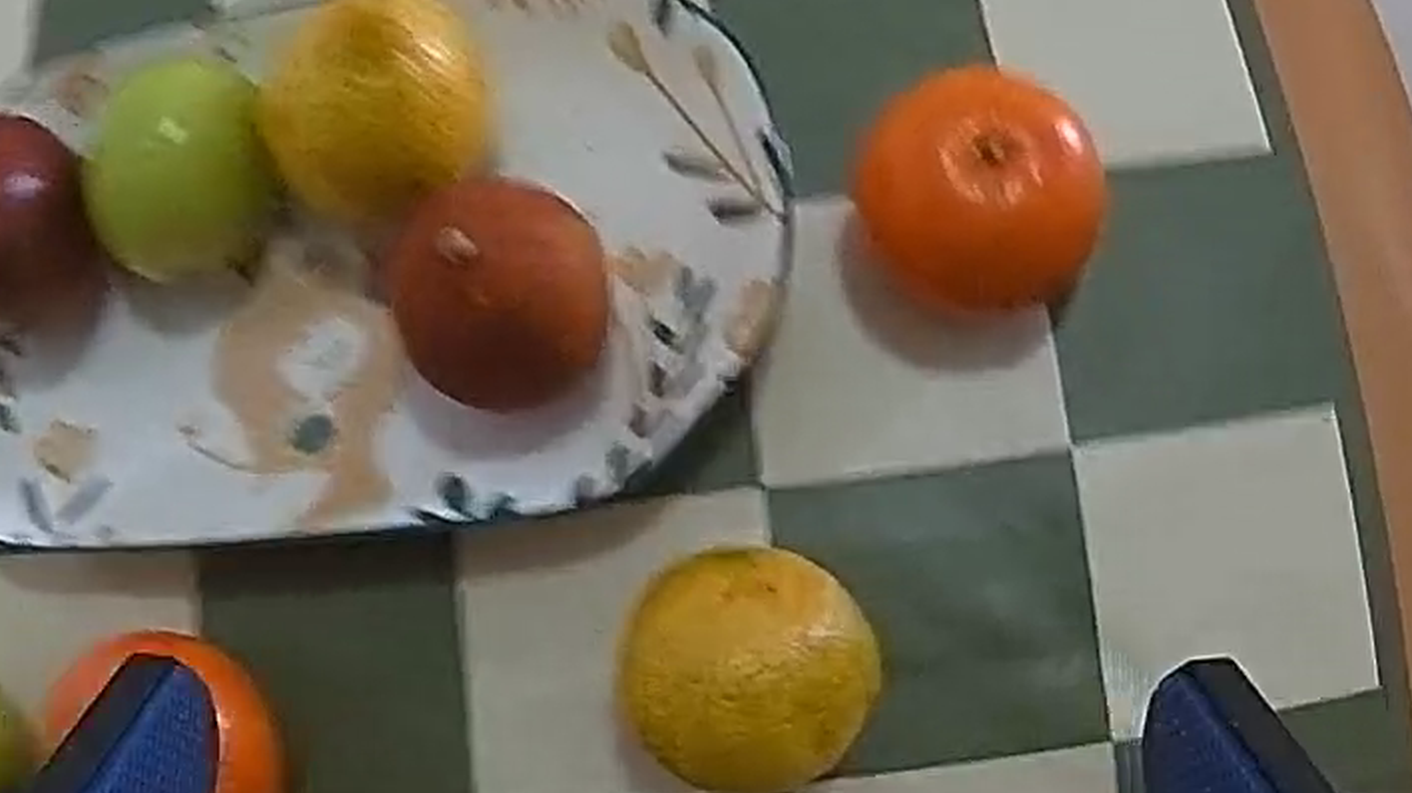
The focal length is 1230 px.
Query: Which one's further back, the plate at (212, 409) or the lemon at (744, 652)? Reply in plain English.
Result: Out of the plate at (212, 409) and the lemon at (744, 652), the one further from the camera is the plate.
Query: How wide should I open the fingers to get around the tangerine at (978, 186)? Answer in centimeters. Reply in plain English.
Result: The span of the tangerine at (978, 186) from edge to edge is 5.9 cm.
